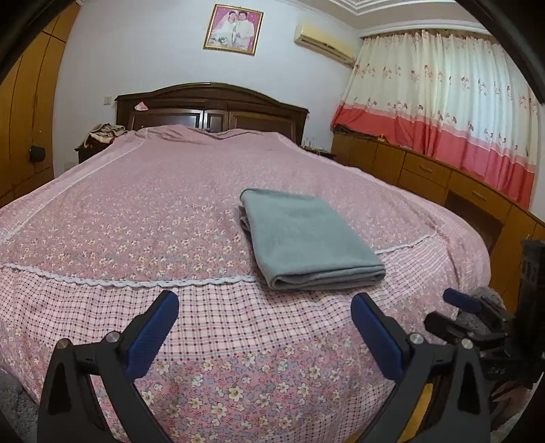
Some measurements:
[request] What's the depth to point [424, 178], in meters?
[reply] Approx. 1.39 meters
[request] Measure the straight-line distance from point [376, 141] to the pink floral bed located at [136, 211]. In meters, please.
[reply] Approx. 2.26 meters
[request] distance from camera to the pink floral bed located at [136, 211], in meters?
[reply] Approx. 0.34 meters
[request] What is the depth value of point [359, 87], in meters?
[reply] Approx. 2.00 meters
[request] Is point [118, 192] farther from the camera than point [376, 141], or is it the other way around?
[reply] Point [376, 141]
